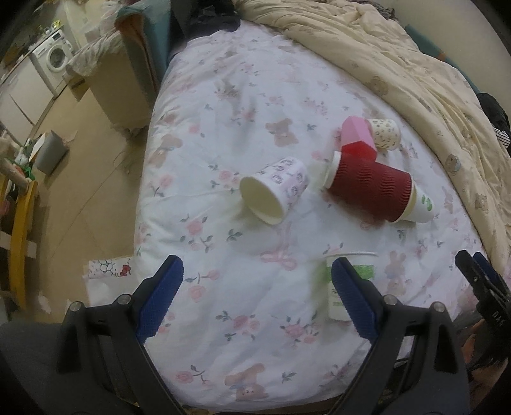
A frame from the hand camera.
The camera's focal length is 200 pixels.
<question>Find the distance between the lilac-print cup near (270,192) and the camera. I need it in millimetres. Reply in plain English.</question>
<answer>The lilac-print cup near (270,192) appears at a camera distance of 208 mm.</answer>
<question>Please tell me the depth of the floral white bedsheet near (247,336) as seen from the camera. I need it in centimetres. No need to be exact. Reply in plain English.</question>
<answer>The depth of the floral white bedsheet near (247,336) is 20 cm.</answer>
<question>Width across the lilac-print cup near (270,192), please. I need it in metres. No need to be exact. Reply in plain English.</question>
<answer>Edge to edge, the lilac-print cup near (270,192) spans 0.06 m.</answer>
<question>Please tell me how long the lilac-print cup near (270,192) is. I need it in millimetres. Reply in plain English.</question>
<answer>The estimate for the length of the lilac-print cup near (270,192) is 87 mm.</answer>
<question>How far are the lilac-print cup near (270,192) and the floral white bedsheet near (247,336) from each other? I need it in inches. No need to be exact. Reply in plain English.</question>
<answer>Measured point to point, the lilac-print cup near (270,192) and the floral white bedsheet near (247,336) are 7 in apart.</answer>
